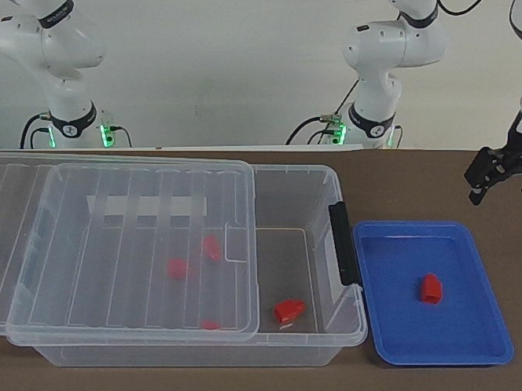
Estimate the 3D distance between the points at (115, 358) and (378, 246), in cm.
60.8
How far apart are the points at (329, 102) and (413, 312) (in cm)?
115.9
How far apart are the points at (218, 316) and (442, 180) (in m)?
0.748
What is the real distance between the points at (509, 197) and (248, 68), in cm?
99.9
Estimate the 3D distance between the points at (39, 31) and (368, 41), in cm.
74.3
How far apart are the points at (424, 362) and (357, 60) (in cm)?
69.8
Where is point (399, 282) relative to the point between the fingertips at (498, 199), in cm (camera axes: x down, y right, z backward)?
15.2, -6.9, -24.7
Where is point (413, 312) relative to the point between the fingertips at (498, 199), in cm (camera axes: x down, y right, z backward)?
21.0, -5.4, -20.9
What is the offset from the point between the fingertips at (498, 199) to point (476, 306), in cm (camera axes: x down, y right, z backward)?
20.0, 7.9, -22.2
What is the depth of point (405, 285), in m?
1.015
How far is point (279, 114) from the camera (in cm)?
194.6
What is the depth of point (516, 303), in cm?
100.2
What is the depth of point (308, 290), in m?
1.013
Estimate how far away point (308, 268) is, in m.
1.041
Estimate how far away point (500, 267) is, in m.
1.051
